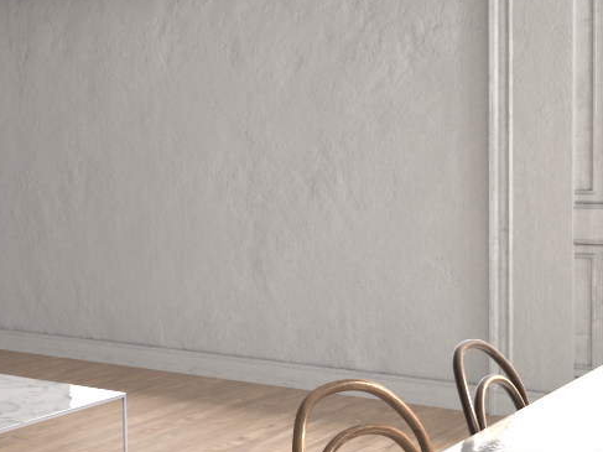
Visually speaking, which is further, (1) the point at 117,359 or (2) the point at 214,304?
(1) the point at 117,359

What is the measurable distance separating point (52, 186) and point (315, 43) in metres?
2.22

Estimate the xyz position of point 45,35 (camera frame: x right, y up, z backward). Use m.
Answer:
(-1.68, 1.25, -7.18)

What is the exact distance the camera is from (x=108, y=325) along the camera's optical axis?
7044 mm

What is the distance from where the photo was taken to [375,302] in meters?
5.94

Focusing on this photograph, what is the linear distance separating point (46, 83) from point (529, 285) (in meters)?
3.53

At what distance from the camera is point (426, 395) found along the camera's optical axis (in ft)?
18.9

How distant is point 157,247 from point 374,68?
1.85 m

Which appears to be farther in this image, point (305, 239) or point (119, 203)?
point (119, 203)

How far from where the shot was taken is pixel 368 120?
19.3 ft

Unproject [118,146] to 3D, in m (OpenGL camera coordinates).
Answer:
(-1.15, 0.50, -6.89)

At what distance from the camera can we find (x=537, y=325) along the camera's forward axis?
543 cm

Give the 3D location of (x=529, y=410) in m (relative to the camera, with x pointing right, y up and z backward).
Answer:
(0.51, -0.41, -2.45)

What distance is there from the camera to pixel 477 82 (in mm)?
5520

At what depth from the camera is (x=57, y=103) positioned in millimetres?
7161

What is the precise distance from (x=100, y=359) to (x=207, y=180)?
145 centimetres

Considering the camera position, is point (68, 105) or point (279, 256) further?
point (68, 105)

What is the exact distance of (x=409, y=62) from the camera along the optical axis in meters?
5.73

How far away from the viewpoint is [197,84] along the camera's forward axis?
6511 millimetres

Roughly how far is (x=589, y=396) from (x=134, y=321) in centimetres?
468

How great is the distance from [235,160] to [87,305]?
5.06ft

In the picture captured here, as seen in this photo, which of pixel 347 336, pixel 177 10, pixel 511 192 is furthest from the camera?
pixel 177 10

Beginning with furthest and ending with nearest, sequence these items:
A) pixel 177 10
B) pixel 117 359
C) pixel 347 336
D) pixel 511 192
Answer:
1. pixel 117 359
2. pixel 177 10
3. pixel 347 336
4. pixel 511 192
